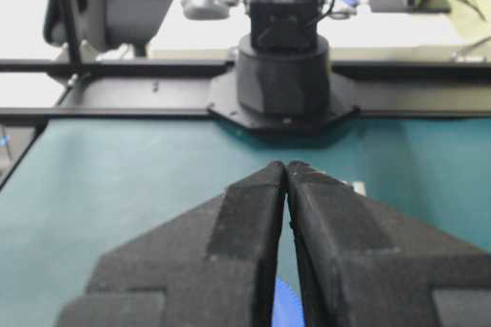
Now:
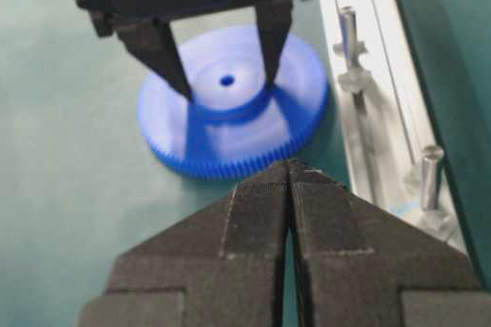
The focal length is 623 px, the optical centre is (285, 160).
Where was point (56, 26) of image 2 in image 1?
[51, 226]
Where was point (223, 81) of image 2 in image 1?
hidden
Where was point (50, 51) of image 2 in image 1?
[38, 248]
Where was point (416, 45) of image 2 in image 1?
hidden
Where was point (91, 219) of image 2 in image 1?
out of view
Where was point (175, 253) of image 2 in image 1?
on the gripper
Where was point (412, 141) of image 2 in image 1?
out of view
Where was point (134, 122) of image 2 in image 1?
out of view
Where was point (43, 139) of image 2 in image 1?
out of view
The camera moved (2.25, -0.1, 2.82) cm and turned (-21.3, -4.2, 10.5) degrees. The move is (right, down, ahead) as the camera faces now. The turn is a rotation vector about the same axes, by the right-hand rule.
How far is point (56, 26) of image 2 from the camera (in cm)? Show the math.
In image 1: (51, 226)
Lens distortion: small
Corrected for the turn = (51, 226) rotated by (21.3, 4.2, -10.5) degrees = (93, 31)
Disparity in x = 93 - 56 = 37 px
Pixels from centre = 93 - 285 = -192 px
Depth = (focal length × move right - pixels from centre × move ahead) / disparity = (623 × 2.25 - (-192) × 2.82) / 37 = (1401.75 - (-541.44)) / 37 = 1943.19 / 37 = 52.5 cm
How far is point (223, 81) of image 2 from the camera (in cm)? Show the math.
In image 1: hidden, so can't triangulate
Depth ≈ 44.3 cm
